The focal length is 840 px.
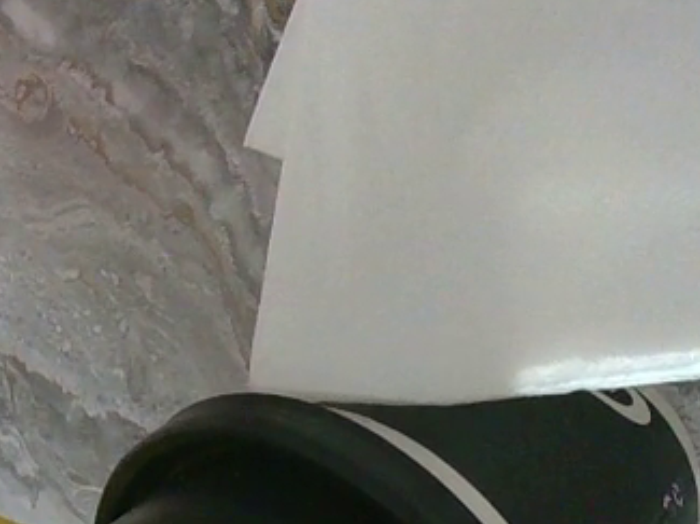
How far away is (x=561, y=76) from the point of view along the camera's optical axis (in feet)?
0.426

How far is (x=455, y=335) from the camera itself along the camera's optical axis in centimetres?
11.4

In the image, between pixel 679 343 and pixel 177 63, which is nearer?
pixel 679 343

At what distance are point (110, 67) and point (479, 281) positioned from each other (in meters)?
0.210

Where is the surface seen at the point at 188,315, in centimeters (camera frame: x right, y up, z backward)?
(-5.4, -1.9, -28.4)

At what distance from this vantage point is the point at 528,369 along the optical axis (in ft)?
0.351

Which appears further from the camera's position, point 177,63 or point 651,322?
point 177,63

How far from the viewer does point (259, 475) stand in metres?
0.108

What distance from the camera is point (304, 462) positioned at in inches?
4.15

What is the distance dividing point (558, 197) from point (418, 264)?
0.070 ft

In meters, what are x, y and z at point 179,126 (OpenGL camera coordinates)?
(-0.053, 0.042, -0.273)

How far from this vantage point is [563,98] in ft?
0.415

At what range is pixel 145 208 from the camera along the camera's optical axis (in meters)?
0.289

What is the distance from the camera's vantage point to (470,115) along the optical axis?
130mm

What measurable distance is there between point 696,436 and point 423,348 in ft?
0.332

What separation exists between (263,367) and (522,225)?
4.3 cm

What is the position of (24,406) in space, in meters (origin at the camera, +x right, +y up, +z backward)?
(-0.138, -0.061, -0.355)

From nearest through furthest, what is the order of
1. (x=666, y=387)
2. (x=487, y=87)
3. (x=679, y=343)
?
(x=679, y=343), (x=487, y=87), (x=666, y=387)

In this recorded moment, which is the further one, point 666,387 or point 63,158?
point 63,158

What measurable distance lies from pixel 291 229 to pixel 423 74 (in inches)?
1.23

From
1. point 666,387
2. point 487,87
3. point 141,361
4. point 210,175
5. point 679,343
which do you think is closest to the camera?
point 679,343

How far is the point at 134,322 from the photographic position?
301 mm

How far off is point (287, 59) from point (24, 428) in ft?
0.899
